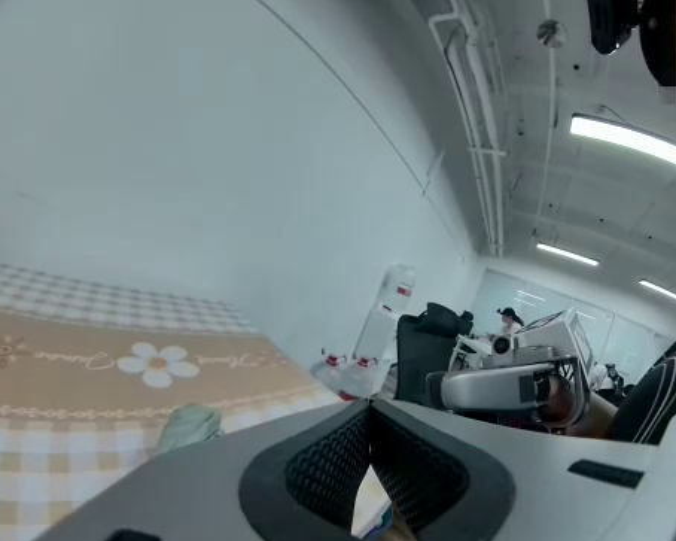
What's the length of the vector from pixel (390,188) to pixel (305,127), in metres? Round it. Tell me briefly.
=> Roughly 0.9 meters in a straight line.
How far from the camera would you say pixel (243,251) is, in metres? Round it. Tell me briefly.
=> The camera is 1.1 meters from pixel (243,251).
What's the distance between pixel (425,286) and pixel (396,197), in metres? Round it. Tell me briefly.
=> They're about 1.4 meters apart.
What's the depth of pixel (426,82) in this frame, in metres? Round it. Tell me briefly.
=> 1.7 meters, roughly.
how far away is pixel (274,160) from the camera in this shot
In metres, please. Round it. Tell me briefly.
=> Close to 1.1 meters.
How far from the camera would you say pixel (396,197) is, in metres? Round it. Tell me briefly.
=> Roughly 1.9 meters from the viewpoint.
